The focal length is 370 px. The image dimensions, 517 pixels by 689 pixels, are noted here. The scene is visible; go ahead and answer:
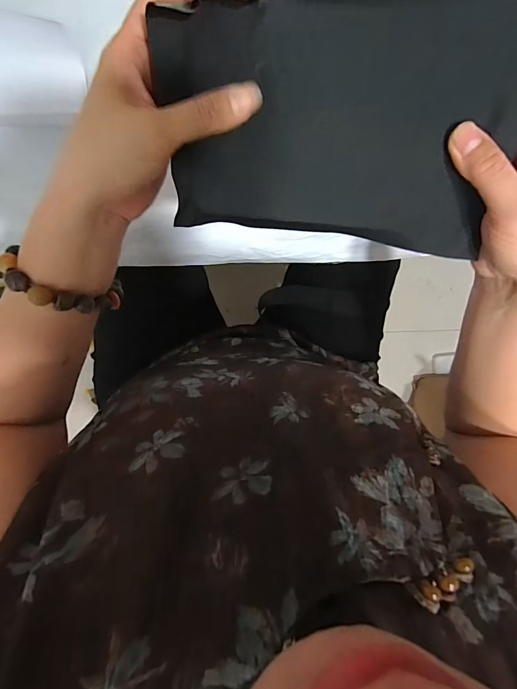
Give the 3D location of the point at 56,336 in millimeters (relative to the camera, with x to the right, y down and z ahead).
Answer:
(-153, -8, 278)

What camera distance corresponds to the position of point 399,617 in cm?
17.7

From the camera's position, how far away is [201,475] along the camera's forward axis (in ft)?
0.755

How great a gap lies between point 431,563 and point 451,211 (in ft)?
0.669

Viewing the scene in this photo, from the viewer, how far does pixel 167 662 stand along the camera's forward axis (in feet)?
0.522

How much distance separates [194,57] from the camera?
7.86 inches

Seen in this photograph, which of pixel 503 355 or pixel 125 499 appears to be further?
pixel 503 355

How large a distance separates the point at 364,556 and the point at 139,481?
0.128 metres

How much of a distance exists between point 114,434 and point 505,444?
13.23 inches

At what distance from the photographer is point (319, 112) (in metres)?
0.219

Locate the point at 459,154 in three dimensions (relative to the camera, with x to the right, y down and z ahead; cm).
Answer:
(11.8, -11.4, 21.1)

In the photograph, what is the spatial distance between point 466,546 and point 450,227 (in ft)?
0.619

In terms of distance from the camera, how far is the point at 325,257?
47.0 cm

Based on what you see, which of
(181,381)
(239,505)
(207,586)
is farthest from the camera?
(181,381)

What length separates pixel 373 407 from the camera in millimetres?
288

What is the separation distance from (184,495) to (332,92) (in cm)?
25.3

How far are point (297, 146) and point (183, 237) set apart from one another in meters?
0.215

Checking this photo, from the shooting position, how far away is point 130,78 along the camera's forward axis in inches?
7.60

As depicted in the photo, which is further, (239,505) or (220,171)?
(220,171)

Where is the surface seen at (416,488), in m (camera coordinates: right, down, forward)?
(0.094, 0.084, 0.237)

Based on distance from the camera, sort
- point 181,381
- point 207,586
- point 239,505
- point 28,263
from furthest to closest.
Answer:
point 181,381 > point 28,263 > point 239,505 > point 207,586

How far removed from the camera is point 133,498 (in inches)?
8.64

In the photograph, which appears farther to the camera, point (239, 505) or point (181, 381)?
point (181, 381)
